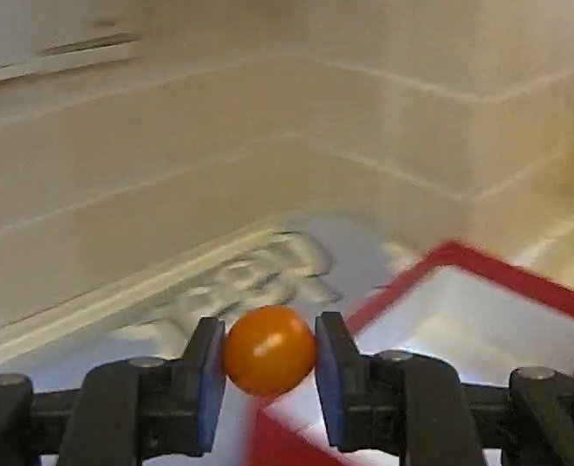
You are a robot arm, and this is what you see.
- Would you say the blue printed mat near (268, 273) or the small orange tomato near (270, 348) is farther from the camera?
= blue printed mat
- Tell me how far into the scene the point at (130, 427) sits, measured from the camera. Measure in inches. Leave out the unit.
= 3.3
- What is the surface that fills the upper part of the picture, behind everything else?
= A tiled wall
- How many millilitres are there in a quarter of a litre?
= There are 250 millilitres in a quarter of a litre.
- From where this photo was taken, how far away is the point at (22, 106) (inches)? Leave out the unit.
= 15.1
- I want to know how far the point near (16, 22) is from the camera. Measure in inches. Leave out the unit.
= 14.1
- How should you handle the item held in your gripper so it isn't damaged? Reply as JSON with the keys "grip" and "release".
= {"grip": "light, just firm enough to stop it slipping", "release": "lower it gently before opening the fingers"}
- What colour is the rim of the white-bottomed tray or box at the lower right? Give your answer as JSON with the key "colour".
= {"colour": "red"}
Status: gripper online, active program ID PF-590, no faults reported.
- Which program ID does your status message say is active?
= The active program ID is PF-590.
